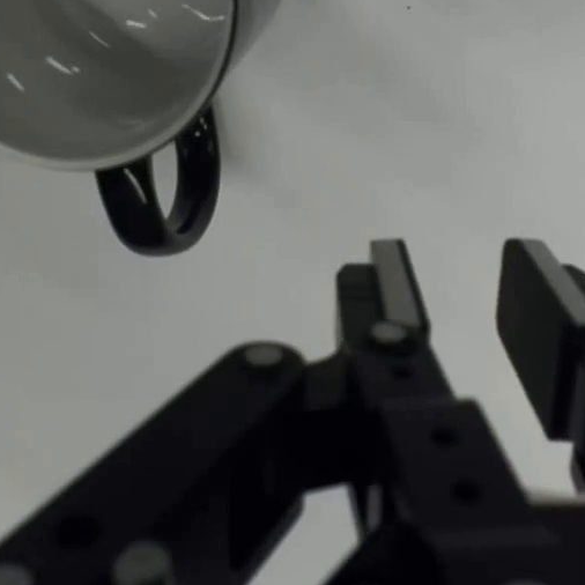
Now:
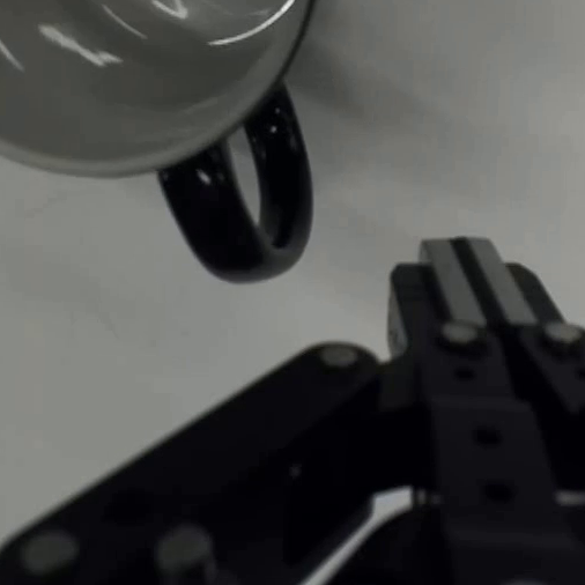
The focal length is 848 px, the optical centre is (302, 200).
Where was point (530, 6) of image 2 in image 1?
[411, 66]
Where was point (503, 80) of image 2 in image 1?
[384, 120]
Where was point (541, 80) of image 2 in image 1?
[413, 124]
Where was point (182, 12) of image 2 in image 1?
[133, 24]
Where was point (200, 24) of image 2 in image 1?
[151, 40]
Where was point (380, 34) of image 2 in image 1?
[292, 67]
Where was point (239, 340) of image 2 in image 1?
[144, 294]
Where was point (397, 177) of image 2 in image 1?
[290, 182]
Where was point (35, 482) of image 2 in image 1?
out of view
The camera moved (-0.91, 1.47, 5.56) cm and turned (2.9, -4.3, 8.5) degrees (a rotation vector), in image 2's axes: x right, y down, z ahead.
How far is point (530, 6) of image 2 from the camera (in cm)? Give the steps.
In image 1: (411, 66)
Lens distortion: small
With the camera's turn undone = (411, 66) rotated by (-2.9, 4.3, -8.5) degrees = (457, 89)
Parallax in y = 89 - 6 = 83 px
Pixels from centre = 89 - 200 = -111 px
Depth = (focal length · move down - pixels from centre · move ahead) / parallax = (848 · 1.47 - (-111) · 5.56) / 83 = (1246.56 - (-617.16)) / 83 = 1863.72 / 83 = 22.5 cm
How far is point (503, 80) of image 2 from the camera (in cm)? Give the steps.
In image 1: (384, 120)
Lens distortion: small
With the camera's turn undone = (384, 120) rotated by (-2.9, 4.3, -8.5) degrees = (438, 146)
Parallax in y = 146 - 80 = 66 px
Pixels from centre = 146 - 200 = -54 px
Depth = (focal length · move down - pixels from centre · move ahead) / parallax = (848 · 1.47 - (-54) · 5.56) / 66 = (1246.56 - (-300.24)) / 66 = 1546.8 / 66 = 23.4 cm
